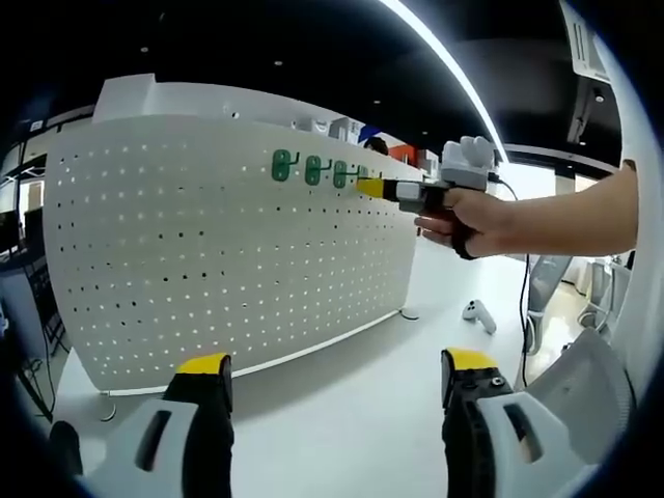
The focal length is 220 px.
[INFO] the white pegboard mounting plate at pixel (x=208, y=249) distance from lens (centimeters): 23.4
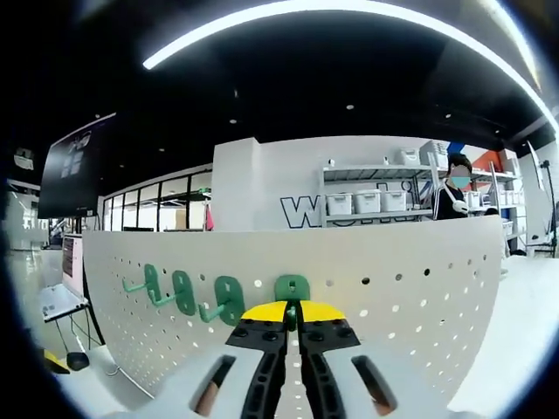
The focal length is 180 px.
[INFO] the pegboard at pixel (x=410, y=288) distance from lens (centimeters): 10.8
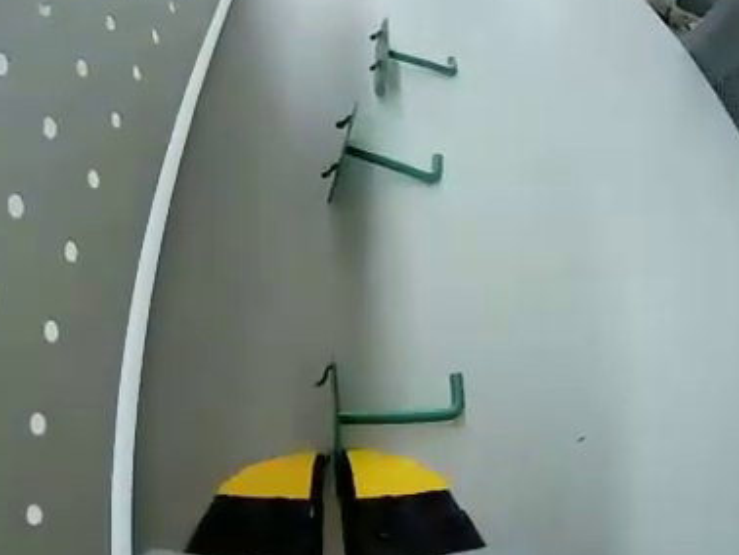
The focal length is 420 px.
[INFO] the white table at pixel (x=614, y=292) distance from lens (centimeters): 14.5
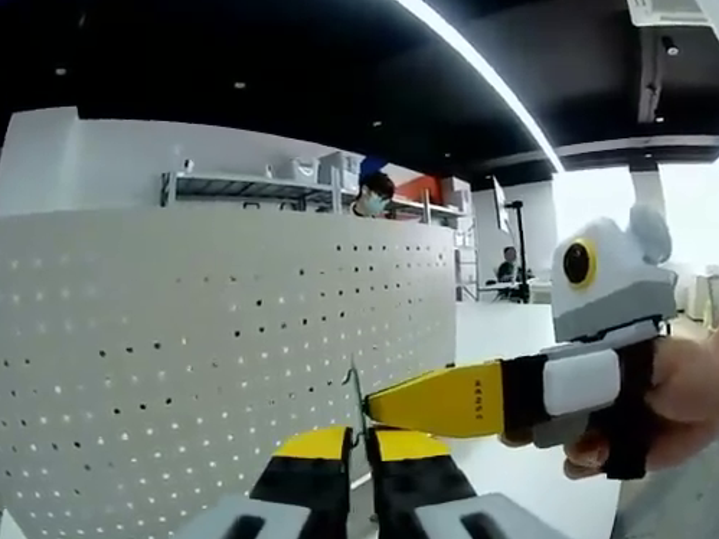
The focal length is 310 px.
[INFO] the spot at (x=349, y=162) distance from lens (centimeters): 309.7
